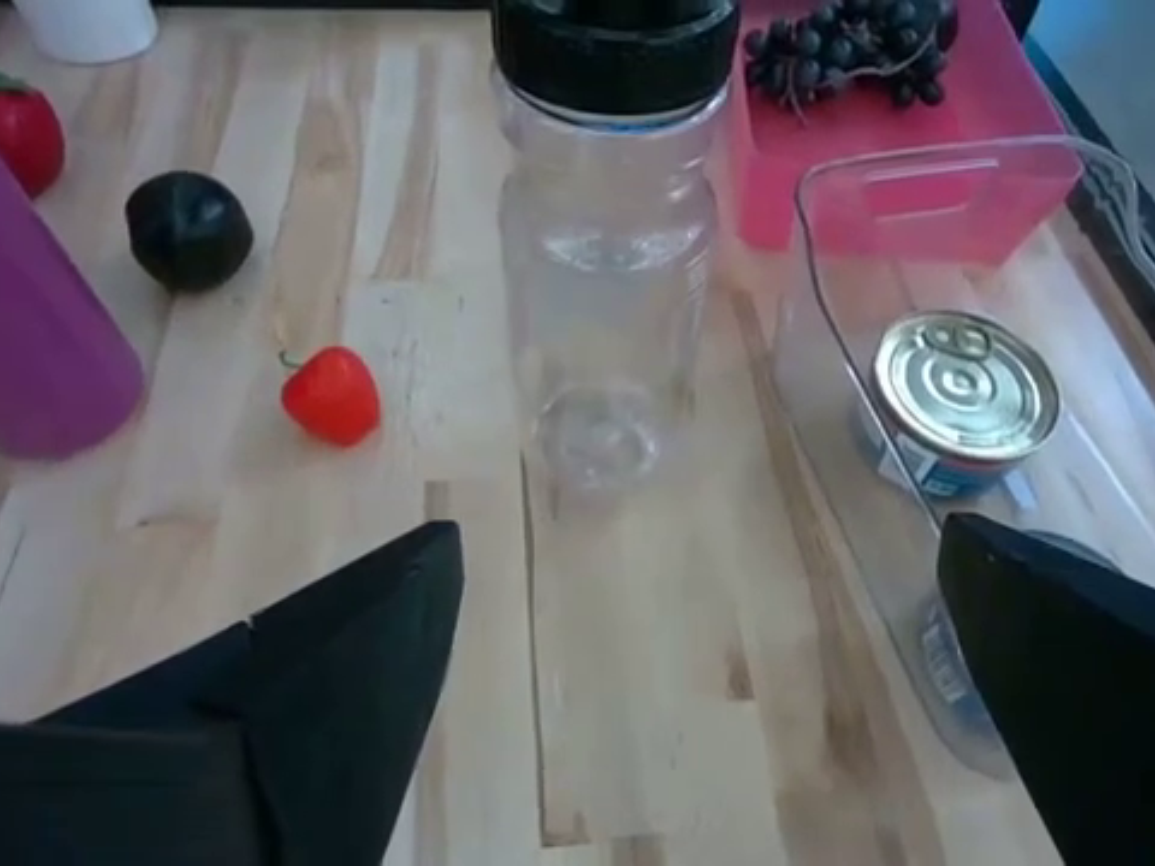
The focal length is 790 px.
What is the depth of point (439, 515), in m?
0.347
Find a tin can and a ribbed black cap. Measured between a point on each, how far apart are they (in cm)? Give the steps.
Tin can: at (963, 383), depth ≈ 35.8 cm
Ribbed black cap: at (619, 58), depth ≈ 19.2 cm
Difference across the image ≈ 16.8 cm
Depth difference = 35.8 - 19.2 = 16.6 cm
Straight-line distance = √(difference across the image² + depth difference²) = √(16.8² + 16.6²) = 23.6 cm
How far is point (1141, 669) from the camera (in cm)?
7.0
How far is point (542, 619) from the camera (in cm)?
32.4
